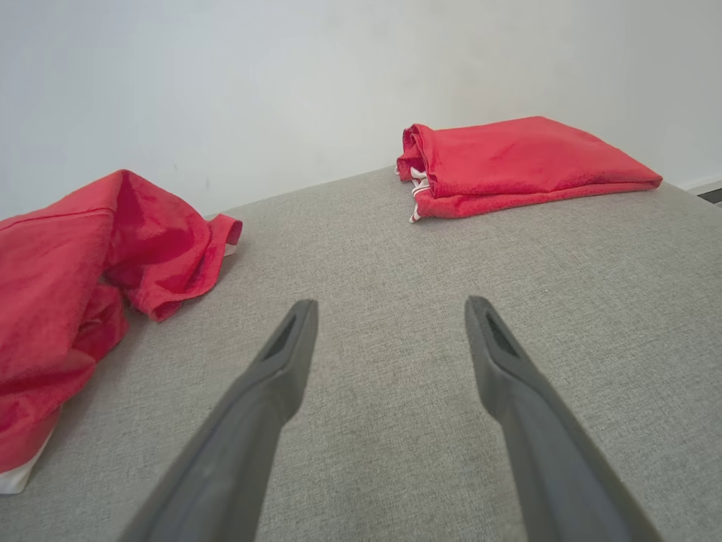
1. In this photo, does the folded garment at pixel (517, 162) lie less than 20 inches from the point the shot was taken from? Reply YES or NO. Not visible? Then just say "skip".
YES
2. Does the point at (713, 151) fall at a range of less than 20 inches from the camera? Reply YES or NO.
NO
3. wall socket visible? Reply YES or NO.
NO
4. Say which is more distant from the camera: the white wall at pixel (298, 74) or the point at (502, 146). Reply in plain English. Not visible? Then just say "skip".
The more distant is the white wall at pixel (298, 74).
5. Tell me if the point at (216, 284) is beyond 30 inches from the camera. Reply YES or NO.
NO
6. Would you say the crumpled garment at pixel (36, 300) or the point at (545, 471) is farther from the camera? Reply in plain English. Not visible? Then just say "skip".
That would be the crumpled garment at pixel (36, 300).
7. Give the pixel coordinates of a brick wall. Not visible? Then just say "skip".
skip
